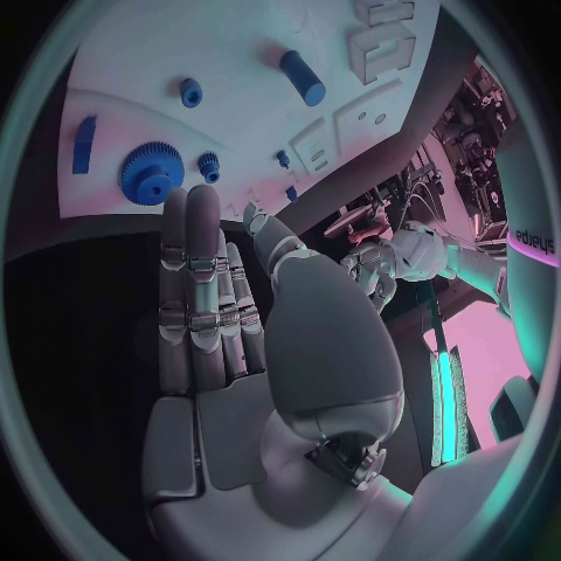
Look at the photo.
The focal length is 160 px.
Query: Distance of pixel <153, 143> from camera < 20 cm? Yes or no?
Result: Yes
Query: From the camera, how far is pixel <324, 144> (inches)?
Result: About 7.5 in
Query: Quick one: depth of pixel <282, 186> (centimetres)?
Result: About 26.8 cm
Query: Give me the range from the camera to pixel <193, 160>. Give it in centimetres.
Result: About 12.7 cm
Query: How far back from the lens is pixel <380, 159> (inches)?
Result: About 13.0 in
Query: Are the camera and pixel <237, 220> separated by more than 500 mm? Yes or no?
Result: No
